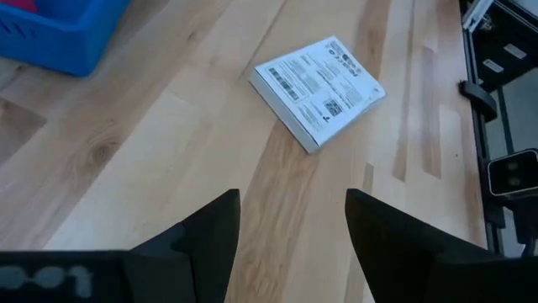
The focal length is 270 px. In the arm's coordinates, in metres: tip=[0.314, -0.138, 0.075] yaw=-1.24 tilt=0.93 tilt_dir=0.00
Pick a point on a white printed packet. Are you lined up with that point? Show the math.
White printed packet: pixel (319, 80)
Where the gripper would land, going straight down: (236, 241)
Gap right in the image: about 0.061 m
Gap up in the image: about 0.140 m
Image right, in the arm's axes = (cos(yaw), sin(yaw)) = (cos(-1.24), sin(-1.24)) = (0.325, -0.946)
Image up, in the arm's axes = (-sin(yaw), cos(yaw)) = (0.946, 0.325)
Move = gap right * image right + gap up * image up = 0.061 * (0.325, -0.946) + 0.140 * (0.946, 0.325) = (0.152, -0.012) m
Goal = tip + move = (0.314, -0.138) + (0.152, -0.012) = (0.466, -0.150) m
Length of the move = sqrt(0.152^2 + (-0.012)^2) = 0.152 m
Lined up (within 0.02 m)? 0.152 >= 0.02, so no
